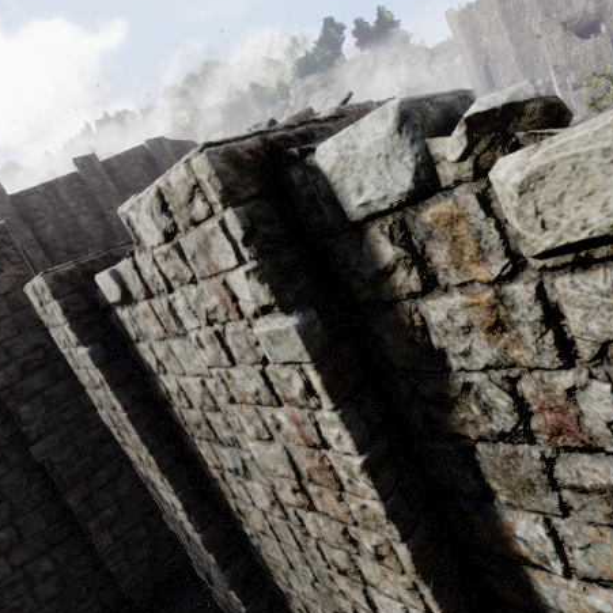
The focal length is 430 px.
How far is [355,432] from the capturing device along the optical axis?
8.78ft

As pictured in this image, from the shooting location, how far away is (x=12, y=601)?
337 inches

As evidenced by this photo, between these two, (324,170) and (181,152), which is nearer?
(324,170)

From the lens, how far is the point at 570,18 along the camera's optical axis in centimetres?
4682

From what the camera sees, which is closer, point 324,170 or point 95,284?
point 324,170

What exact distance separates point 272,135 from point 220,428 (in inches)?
139

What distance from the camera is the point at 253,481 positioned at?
17.0 ft

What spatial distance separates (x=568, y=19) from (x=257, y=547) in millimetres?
63769

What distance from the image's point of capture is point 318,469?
3.10 m

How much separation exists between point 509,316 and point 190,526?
5.93 meters

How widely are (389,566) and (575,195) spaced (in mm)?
2718

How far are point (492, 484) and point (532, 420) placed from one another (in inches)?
24.9

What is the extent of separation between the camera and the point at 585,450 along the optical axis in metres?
2.04

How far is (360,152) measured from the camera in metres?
2.07

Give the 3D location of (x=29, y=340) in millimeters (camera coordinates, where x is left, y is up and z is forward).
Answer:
(4838, -563, 8272)

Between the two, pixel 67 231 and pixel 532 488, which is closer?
pixel 532 488

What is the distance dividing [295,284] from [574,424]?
1621 millimetres

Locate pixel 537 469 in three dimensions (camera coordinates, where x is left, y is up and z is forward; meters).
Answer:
(-1.26, -0.88, 2.30)

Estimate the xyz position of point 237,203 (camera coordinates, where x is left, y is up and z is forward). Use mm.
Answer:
(369, 573, 2404)

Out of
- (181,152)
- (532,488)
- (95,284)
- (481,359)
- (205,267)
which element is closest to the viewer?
(481,359)

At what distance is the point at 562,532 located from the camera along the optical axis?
2.39 metres

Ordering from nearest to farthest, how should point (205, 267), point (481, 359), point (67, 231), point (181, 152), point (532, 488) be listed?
point (481, 359), point (532, 488), point (205, 267), point (67, 231), point (181, 152)

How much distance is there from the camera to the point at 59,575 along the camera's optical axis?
8842 mm
